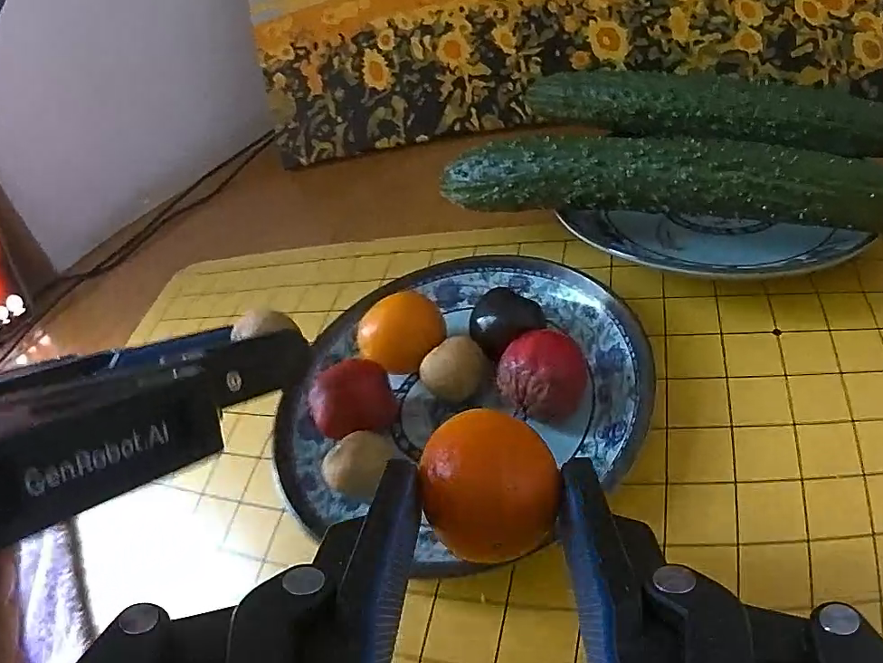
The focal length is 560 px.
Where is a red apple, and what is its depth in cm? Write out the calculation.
Position in the image: (353, 395)
Endpoints: (338, 362), (360, 429)
Apparent span = sqrt((360 - 338)^2 + (429 - 362)^2) = 71 px
Real span: about 2.6 cm
Depth = focal length * real span / apparent span = 560 * 2.6 / 71 = 20.5 cm
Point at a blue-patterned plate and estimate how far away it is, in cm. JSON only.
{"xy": [709, 248], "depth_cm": 23.8}
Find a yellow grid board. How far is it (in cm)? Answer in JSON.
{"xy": [820, 452], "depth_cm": 16.7}
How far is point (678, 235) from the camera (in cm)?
25.0
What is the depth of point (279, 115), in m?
0.42
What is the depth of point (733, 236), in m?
0.24
